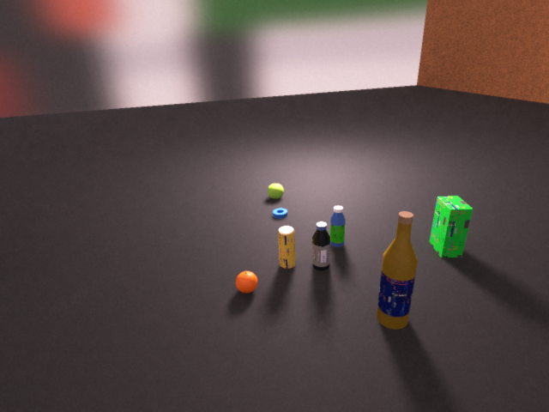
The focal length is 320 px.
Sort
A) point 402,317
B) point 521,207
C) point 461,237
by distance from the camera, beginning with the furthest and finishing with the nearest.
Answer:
point 521,207, point 461,237, point 402,317

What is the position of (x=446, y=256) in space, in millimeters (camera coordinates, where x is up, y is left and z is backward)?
(-164, -562, -1039)

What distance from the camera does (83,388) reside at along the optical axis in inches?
27.31

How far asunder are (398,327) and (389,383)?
15.6cm

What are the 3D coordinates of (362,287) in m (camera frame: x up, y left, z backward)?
(-0.240, -0.258, -0.934)

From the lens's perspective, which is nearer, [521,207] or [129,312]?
[129,312]

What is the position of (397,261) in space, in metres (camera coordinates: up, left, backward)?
(-0.124, -0.276, -0.714)

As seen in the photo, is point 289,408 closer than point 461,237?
Yes

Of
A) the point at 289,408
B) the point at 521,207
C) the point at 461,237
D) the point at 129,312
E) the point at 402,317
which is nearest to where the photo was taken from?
the point at 289,408

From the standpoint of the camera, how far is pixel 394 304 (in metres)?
0.76

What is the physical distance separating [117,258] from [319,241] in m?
0.73

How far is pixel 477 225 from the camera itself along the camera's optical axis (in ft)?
3.99

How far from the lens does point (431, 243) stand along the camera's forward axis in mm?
1117

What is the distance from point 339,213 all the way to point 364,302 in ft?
1.05

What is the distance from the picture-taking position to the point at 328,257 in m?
1.01

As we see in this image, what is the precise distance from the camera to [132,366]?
73.8 cm

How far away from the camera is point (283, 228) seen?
1.00 meters

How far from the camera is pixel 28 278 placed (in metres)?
1.07

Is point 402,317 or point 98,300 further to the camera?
point 98,300

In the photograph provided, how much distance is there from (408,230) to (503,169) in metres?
1.42

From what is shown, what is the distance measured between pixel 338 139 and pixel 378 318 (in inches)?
74.09

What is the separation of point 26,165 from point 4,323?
1.91 metres

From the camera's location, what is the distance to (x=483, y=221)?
1.24m
